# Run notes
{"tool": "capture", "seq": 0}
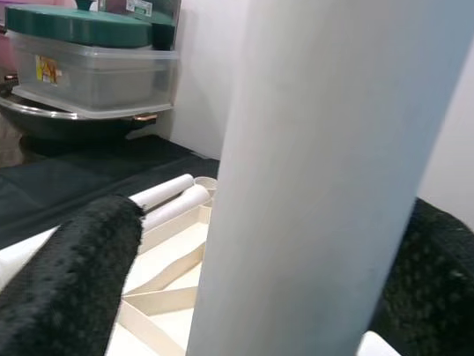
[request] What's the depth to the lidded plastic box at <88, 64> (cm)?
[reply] 66.0 centimetres
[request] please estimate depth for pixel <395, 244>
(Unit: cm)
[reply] 7.1 centimetres
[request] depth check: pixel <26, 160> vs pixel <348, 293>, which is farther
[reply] pixel <26, 160>
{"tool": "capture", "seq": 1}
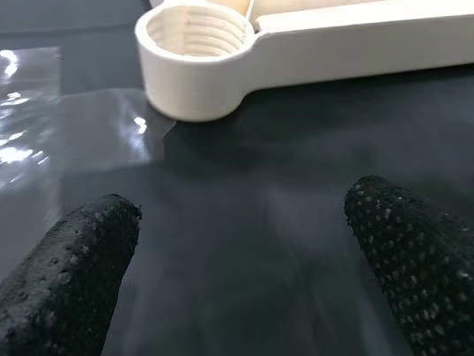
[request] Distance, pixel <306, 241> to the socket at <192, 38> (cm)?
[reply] 11.0 centimetres
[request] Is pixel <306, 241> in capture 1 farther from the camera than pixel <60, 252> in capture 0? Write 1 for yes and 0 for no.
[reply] 1
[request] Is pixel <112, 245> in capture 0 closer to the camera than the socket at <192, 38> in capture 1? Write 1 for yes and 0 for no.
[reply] 1
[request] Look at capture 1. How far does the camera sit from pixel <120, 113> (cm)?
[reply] 17.3 centimetres
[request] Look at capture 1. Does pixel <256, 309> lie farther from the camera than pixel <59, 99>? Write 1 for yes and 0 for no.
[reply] 0
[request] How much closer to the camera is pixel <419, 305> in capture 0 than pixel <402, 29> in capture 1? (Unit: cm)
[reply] 11.2 centimetres
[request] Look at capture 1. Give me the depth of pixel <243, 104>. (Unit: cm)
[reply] 18.8 centimetres
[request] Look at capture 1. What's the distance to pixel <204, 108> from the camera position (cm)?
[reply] 16.8 centimetres
